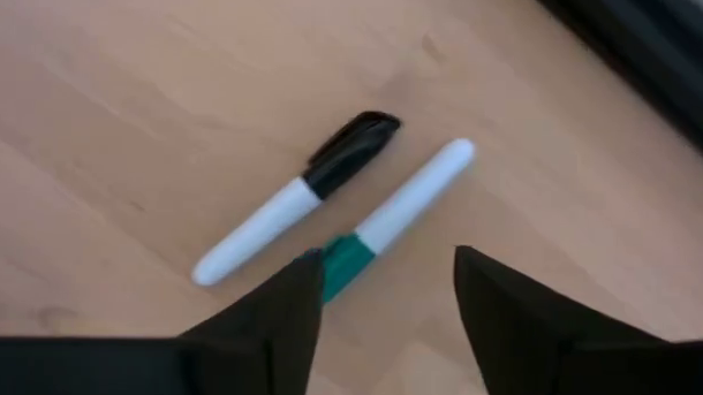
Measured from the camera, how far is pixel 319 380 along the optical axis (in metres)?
0.14

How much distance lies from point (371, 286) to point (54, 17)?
14.9 centimetres

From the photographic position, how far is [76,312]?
0.14m

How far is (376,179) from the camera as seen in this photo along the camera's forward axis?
0.14 meters

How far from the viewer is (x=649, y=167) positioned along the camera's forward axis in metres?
0.14

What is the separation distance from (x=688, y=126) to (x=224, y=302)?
18.4cm

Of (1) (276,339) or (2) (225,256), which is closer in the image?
(1) (276,339)

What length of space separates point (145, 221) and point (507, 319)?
0.410ft

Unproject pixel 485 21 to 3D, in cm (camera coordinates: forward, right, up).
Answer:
(13.6, 4.9, 6.4)

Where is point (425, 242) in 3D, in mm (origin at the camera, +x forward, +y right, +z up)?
(141, 28, -17)

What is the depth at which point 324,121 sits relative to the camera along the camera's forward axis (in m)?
0.14

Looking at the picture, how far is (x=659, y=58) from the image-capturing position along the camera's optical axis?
0.13 metres

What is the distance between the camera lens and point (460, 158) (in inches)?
5.41

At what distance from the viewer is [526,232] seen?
5.57 inches

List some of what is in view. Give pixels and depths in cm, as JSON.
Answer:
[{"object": "green cap", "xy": [348, 263], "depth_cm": 13.5}, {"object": "black cap", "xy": [354, 152], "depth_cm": 13.2}]

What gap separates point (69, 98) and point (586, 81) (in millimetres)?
190
